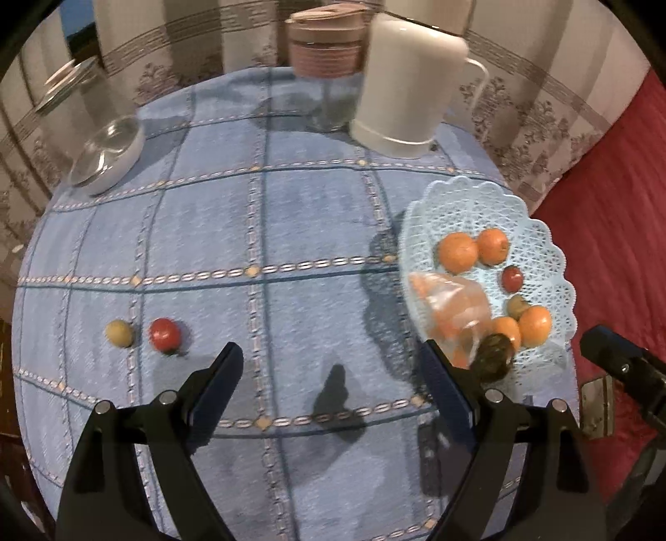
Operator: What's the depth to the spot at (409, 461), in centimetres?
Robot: 16.2 centimetres
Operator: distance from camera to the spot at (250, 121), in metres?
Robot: 0.310 metres
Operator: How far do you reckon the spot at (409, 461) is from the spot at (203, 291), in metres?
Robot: 0.231 metres
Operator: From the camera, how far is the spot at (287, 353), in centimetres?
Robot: 19.6 centimetres
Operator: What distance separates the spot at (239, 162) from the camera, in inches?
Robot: 10.8 inches
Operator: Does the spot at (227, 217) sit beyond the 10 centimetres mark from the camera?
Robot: yes
